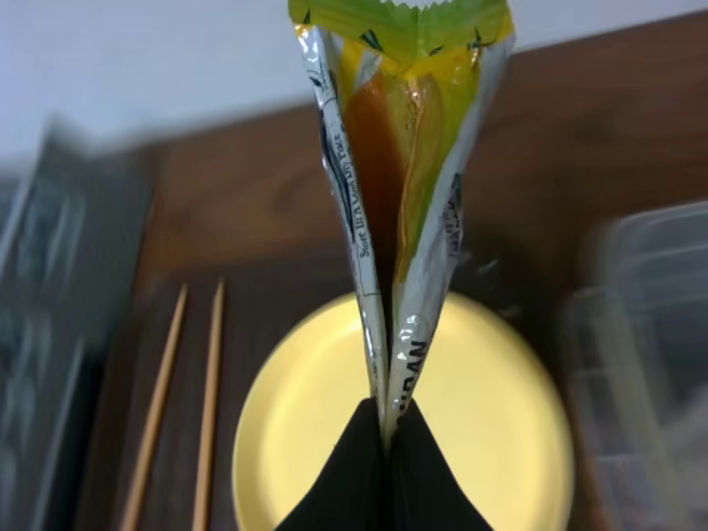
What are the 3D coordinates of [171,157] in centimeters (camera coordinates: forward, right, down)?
(44.9, -16.7, -10.0)

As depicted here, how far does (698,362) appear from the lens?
247 mm

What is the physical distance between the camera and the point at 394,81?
78 mm

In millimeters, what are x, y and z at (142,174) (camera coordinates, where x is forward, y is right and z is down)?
(443, -191, -82)

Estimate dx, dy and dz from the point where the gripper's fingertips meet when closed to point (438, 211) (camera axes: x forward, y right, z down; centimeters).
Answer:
(-1.9, 0.8, -4.3)

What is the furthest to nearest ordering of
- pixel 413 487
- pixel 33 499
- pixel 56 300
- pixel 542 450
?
pixel 56 300
pixel 33 499
pixel 542 450
pixel 413 487

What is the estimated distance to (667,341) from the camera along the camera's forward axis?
256 mm

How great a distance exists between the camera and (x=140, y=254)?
409 millimetres

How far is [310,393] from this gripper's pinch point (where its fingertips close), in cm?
21.8

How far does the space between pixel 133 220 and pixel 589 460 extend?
377 millimetres

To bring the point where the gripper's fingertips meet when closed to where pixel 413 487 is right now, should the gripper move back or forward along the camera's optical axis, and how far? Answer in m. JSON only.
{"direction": "back", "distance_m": 0.034}

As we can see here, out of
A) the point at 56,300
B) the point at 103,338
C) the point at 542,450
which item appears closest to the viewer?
the point at 542,450

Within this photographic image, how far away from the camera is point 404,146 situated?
78 mm

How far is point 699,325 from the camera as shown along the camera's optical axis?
25.5 centimetres

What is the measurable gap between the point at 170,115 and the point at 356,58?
416 mm

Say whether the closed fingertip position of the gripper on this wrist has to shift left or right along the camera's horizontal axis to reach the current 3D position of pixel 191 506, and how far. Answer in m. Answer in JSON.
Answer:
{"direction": "left", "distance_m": 0.105}

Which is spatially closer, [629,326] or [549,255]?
[629,326]

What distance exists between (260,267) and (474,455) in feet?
0.644

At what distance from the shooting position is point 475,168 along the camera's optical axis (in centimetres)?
34.7

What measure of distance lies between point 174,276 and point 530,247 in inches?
10.42

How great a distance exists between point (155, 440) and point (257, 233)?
162mm

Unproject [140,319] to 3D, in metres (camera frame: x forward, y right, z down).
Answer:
(0.370, -0.160, 0.041)

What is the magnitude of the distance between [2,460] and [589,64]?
0.471 m

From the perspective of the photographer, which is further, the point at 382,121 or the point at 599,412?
the point at 599,412

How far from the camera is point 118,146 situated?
1.554ft

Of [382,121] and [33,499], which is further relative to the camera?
[33,499]

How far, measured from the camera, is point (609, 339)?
0.265 metres
